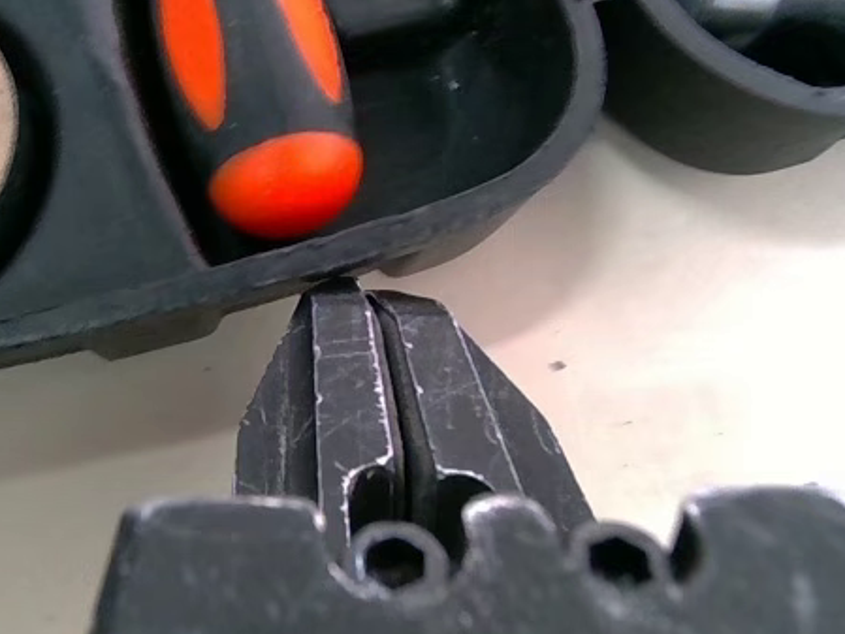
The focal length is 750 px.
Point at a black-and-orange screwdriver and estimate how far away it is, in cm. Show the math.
Pixel: (249, 46)
Endpoints: (160, 53), (324, 6)
Size in pixels = sqrt((324 - 160)**2 + (53 - 6)**2) = 171 px
Physical size ~ 2.5 cm
Distance from the camera = focal length * physical size / size in pixels = 750 * 2.5 / 171 = 11.0 cm
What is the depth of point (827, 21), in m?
0.125
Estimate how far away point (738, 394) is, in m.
0.118
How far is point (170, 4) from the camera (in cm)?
11.1
